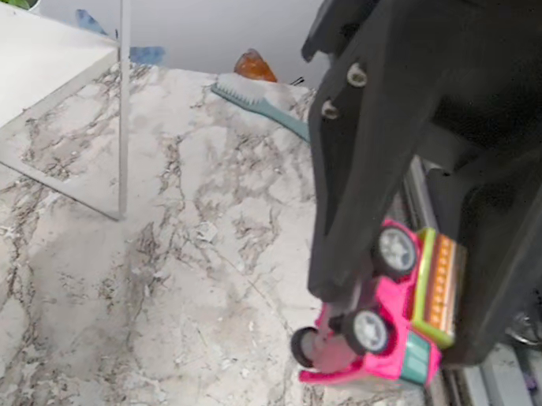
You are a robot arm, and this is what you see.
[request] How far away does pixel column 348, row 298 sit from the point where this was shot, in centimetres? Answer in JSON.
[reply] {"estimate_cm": 14.2}
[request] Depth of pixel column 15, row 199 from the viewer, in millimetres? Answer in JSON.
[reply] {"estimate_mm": 470}
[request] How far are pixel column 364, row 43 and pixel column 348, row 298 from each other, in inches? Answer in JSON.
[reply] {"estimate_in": 2.6}
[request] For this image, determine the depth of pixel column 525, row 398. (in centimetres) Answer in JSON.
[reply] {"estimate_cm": 43.8}
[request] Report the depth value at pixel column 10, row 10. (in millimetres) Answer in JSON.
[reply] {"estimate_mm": 398}
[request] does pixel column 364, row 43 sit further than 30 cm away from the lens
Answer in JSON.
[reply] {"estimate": false}
